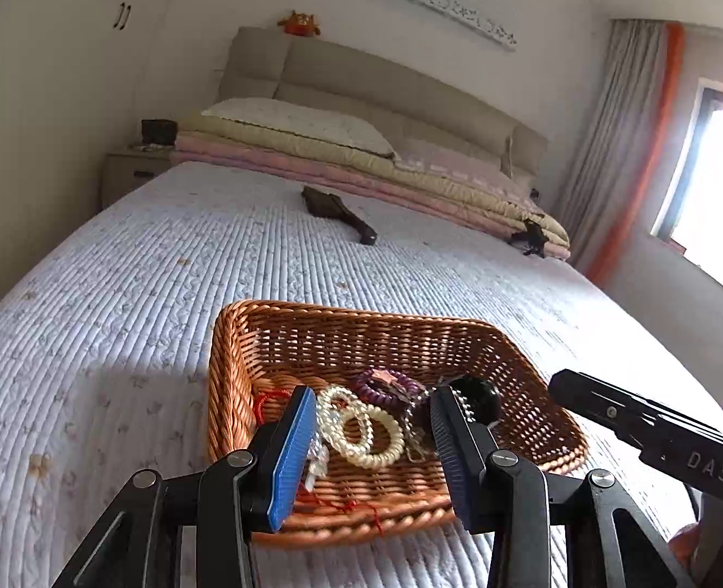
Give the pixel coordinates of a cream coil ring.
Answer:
(378, 437)

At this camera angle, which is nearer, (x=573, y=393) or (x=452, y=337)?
(x=573, y=393)

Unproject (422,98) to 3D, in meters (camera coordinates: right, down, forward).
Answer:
(0.309, -1.029, 1.522)

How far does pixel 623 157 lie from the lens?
61.22 inches

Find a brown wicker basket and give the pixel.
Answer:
(242, 348)

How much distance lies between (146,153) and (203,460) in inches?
62.21

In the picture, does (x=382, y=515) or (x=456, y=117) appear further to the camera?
(x=456, y=117)

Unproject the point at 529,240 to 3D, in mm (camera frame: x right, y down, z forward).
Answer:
(698, -228, 1267)

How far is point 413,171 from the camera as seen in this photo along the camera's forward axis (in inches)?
45.34

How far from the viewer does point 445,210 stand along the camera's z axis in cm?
120.8

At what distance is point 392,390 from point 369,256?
1.236ft

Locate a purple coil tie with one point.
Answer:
(389, 383)

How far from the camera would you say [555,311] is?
709mm

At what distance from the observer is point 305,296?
1.382ft

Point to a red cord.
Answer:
[267, 402]

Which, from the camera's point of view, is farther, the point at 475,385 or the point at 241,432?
the point at 475,385

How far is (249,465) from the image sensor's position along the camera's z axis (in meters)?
0.07

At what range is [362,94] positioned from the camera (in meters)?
1.46

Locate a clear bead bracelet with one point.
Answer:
(337,405)

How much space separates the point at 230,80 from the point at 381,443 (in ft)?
5.61

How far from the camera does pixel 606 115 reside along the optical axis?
1.65 meters

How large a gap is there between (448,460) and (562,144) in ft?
8.32
